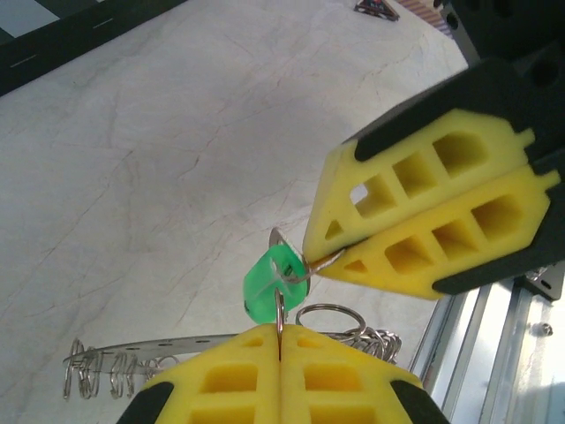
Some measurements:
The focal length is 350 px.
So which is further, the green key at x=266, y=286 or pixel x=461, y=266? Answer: The green key at x=266, y=286.
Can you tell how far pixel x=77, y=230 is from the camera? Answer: 24.4 centimetres.
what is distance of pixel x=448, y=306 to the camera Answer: 29.6 centimetres.
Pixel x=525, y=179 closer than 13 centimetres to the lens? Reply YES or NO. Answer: YES.
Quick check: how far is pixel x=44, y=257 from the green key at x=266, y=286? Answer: 19.3 centimetres.
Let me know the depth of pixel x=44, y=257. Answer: 23.0 centimetres.
